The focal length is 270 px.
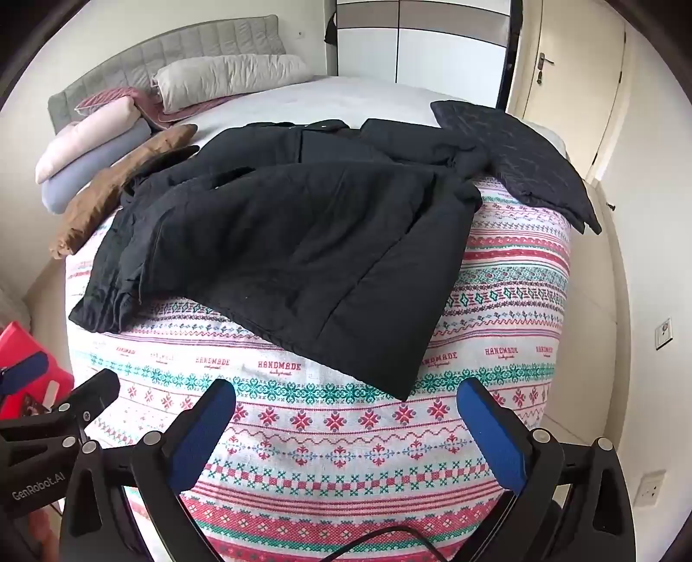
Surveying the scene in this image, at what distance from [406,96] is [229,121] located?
0.761 m

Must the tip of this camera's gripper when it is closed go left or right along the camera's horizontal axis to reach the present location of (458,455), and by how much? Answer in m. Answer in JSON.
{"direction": "right", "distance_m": 0.087}

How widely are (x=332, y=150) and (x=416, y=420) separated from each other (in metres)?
0.434

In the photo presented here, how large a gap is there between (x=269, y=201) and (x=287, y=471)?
0.816 feet

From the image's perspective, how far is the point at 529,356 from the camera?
0.227 m

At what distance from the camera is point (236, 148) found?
41.6 cm

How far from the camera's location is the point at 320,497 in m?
0.161

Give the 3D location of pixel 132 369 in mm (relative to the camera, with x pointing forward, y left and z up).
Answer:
(231, 257, -81)

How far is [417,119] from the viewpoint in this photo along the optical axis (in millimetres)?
687

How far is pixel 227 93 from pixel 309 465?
160.3cm

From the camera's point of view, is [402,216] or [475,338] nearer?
[475,338]

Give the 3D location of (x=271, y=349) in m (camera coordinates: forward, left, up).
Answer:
(0.246, 0.074, -0.046)

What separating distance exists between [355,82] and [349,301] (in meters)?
1.510

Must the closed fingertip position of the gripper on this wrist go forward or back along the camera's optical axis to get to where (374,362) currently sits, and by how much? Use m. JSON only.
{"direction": "forward", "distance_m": 0.073}

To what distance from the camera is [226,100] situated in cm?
102.4

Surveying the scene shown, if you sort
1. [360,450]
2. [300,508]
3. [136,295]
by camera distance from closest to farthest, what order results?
[300,508] < [360,450] < [136,295]

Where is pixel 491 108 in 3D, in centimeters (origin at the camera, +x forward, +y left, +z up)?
(64.0, -49.6, 67.2)

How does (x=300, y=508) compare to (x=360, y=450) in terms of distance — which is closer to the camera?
(x=300, y=508)

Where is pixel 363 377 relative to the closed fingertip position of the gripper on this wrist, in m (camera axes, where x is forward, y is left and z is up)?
(0.064, -0.011, -0.020)

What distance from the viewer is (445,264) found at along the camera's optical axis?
0.264 m

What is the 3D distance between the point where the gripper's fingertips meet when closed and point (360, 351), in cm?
7.9

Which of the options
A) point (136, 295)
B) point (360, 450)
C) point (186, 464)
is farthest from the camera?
point (136, 295)

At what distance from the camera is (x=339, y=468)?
17.9 centimetres

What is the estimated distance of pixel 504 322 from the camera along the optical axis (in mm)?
246

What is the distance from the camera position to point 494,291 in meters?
0.273

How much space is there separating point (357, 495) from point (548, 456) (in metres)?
0.156

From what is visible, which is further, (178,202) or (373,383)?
(178,202)
